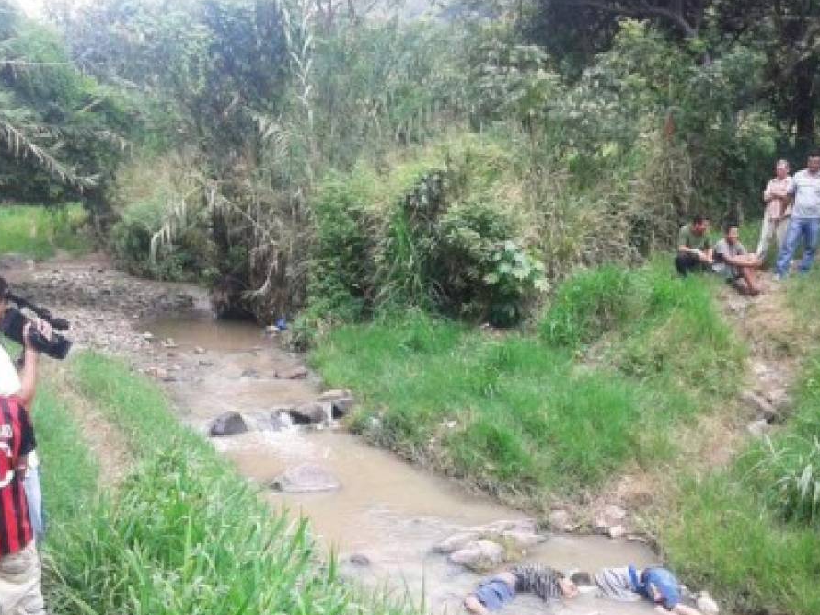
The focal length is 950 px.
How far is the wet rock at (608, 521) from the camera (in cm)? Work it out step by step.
Edges: (611, 504), (611, 537)
True size ≈ 28.5 cm
Apparent size = 537 - 504 = 33 px
Distance from the camera = focal length · true size / apparent size = 950 · 28.5 / 33 = 820.5 cm
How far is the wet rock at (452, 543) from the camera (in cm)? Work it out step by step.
Edges: (434, 553), (473, 533)
True size ≈ 35.6 cm
Apparent size = √((473 - 434)² + (553 - 533)²) = 44 px
Distance from the camera = focal length · true size / apparent size = 950 · 35.6 / 44 = 768.6 cm
